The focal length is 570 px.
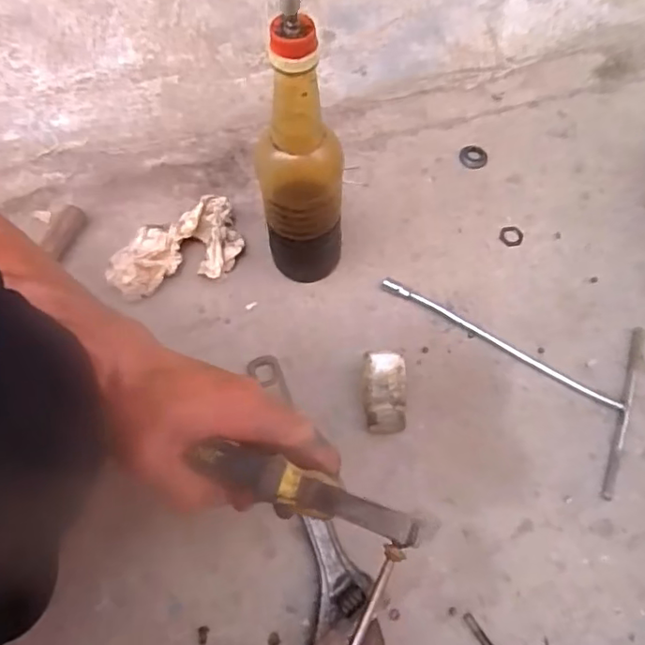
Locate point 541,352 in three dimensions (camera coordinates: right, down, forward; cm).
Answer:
(22.3, 3.1, 57.7)

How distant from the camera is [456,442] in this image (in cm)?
54.0

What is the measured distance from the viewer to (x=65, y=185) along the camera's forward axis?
67.1cm

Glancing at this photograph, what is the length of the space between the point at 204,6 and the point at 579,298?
1.886 feet

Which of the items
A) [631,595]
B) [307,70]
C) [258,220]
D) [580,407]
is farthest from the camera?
[258,220]

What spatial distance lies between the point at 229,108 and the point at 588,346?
499 millimetres

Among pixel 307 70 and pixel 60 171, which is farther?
pixel 60 171

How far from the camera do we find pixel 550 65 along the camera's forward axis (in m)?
0.74

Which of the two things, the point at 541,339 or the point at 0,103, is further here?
the point at 0,103

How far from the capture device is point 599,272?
61.7cm

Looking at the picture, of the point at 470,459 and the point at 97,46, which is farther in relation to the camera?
the point at 97,46

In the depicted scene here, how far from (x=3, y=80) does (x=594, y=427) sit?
0.77m

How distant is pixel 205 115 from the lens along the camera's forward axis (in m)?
0.70

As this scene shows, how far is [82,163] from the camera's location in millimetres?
688

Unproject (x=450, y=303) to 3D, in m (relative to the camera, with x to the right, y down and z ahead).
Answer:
(0.135, -0.021, 0.599)

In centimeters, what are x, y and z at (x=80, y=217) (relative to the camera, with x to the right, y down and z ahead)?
(-27.4, -11.9, 64.7)

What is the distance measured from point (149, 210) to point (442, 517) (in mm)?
463

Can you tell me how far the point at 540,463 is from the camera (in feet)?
1.73

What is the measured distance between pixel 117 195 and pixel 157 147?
0.08 m

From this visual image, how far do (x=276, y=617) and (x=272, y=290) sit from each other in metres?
0.31

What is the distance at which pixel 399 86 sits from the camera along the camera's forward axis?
2.351 ft

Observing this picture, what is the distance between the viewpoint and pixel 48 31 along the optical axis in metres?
0.69

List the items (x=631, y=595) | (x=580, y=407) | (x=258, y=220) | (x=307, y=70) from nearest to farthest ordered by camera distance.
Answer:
(x=307, y=70), (x=631, y=595), (x=580, y=407), (x=258, y=220)
